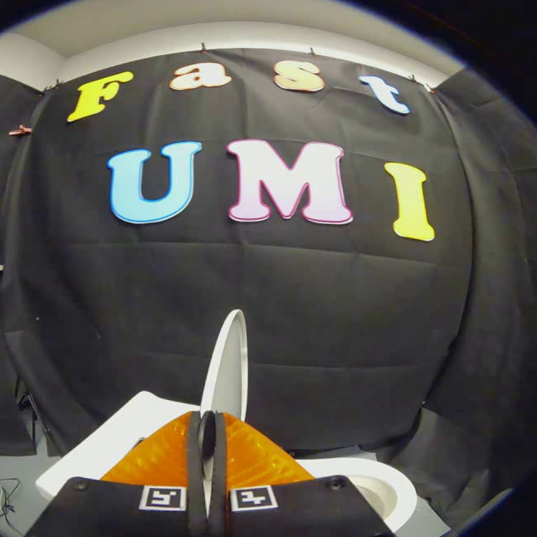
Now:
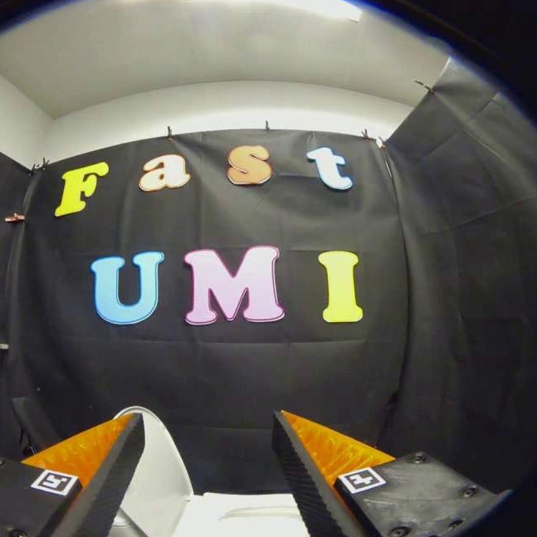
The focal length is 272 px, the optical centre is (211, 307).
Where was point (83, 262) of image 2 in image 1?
[99, 160]
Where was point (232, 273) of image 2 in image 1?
[289, 165]
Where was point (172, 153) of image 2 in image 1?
[207, 61]
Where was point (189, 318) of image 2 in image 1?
[234, 213]
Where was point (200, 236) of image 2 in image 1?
[246, 129]
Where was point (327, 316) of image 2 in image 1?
[398, 229]
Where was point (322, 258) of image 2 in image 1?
[389, 167]
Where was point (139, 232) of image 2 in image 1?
[169, 127]
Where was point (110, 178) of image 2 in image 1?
[135, 84]
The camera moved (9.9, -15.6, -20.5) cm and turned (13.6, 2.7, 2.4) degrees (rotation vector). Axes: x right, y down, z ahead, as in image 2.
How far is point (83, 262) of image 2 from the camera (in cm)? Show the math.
Match in image 1: (99, 160)
Lens distortion: too large to triangulate
Depth: about 105.1 cm
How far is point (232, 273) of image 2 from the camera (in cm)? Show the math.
Match in image 1: (289, 165)
Lens distortion: too large to triangulate
Depth: about 96.6 cm
